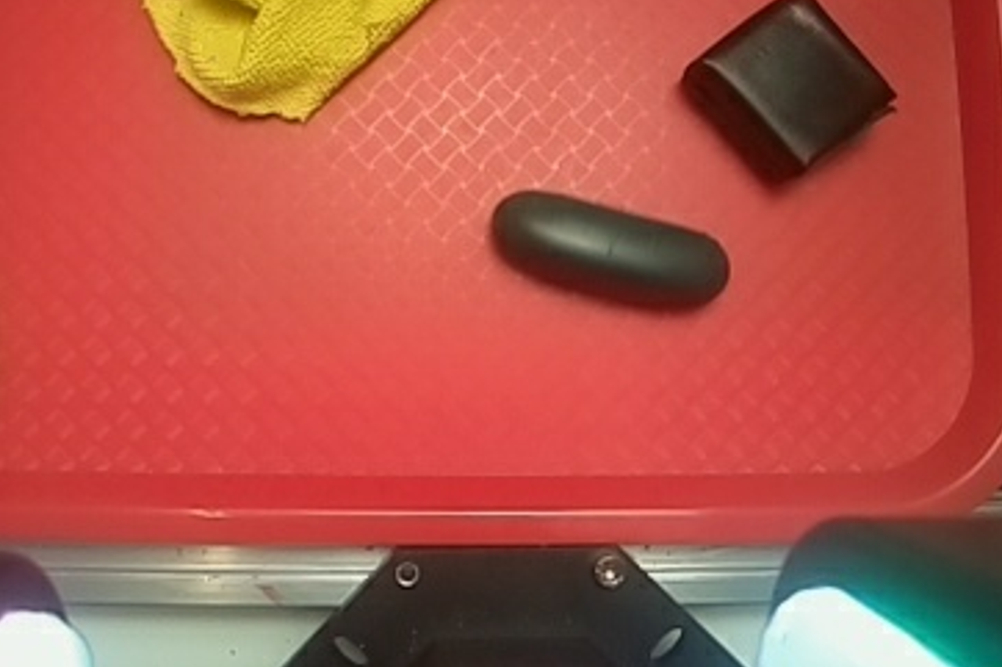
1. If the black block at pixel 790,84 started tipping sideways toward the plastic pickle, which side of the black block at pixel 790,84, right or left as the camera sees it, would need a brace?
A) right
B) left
B
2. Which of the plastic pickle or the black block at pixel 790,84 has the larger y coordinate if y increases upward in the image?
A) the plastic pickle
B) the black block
B
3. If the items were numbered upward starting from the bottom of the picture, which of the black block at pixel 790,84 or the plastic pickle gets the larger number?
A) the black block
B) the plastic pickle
A
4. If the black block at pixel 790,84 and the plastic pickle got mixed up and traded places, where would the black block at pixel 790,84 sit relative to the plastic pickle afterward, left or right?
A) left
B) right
A
